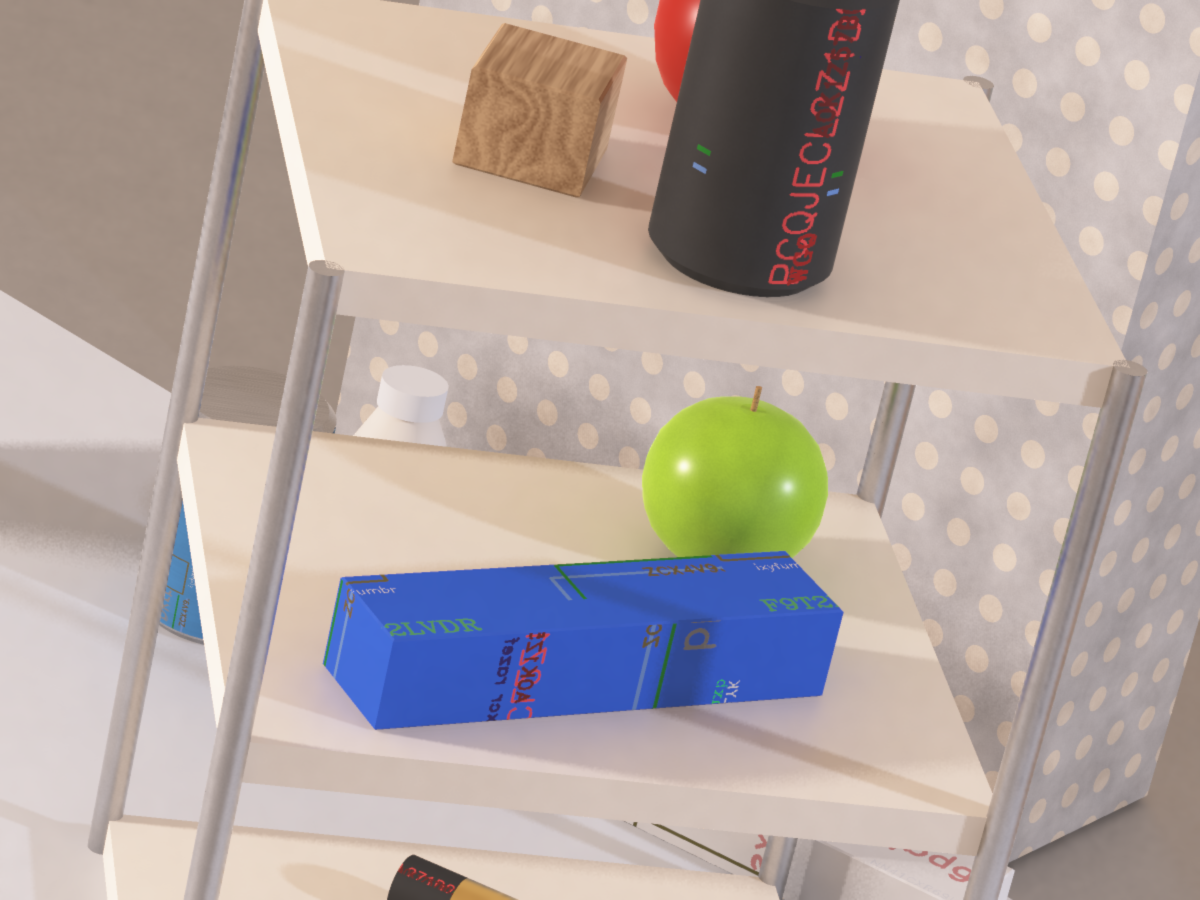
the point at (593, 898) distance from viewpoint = 206 cm.
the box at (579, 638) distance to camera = 179 cm.
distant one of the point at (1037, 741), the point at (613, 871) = The point at (613, 871).
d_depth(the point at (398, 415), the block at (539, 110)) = 43 cm.
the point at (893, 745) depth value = 183 cm.
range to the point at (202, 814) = 175 cm.
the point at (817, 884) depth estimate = 211 cm.
